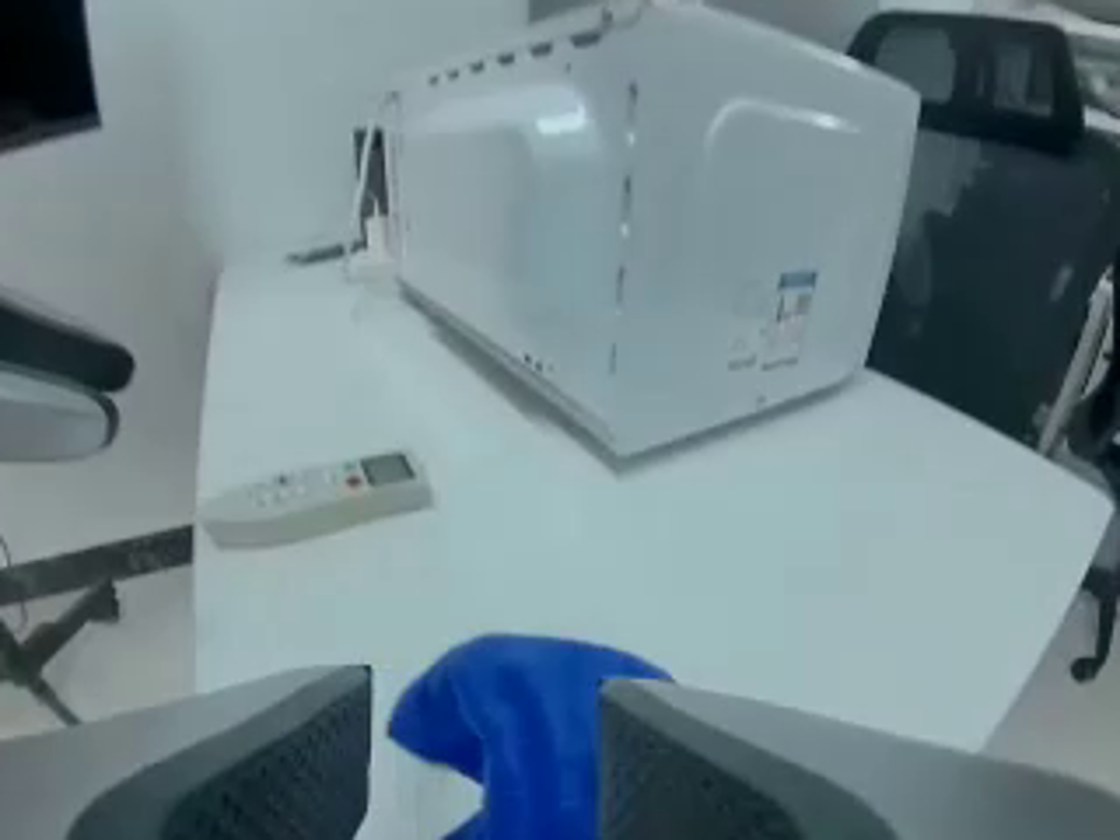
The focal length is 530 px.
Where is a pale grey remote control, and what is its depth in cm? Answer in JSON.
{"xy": [299, 505], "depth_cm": 26.7}
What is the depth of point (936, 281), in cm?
62.9
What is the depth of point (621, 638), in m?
0.221
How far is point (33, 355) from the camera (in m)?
0.195
